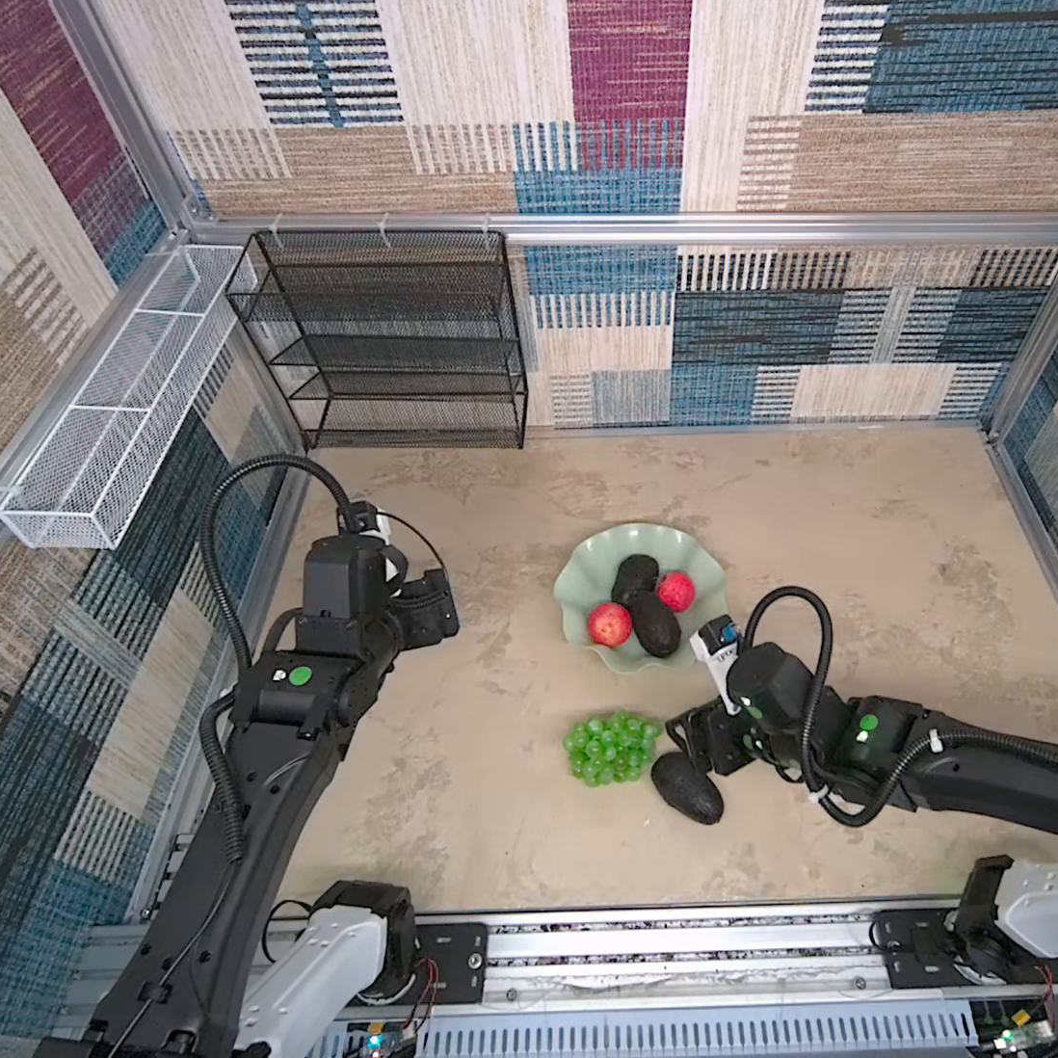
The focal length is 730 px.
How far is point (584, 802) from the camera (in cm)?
85.2
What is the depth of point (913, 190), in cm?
95.6
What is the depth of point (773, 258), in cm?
104.2
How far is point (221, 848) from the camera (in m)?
0.44
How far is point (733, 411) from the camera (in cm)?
125.4
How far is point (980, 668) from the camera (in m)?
0.95
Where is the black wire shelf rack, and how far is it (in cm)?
(409, 336), 112.3 cm
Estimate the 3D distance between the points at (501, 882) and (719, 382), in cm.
79.8
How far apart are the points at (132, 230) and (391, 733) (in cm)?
68.0
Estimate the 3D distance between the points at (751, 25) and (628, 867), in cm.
93.3
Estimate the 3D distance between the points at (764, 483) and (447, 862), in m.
0.70
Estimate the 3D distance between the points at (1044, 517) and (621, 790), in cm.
79.7
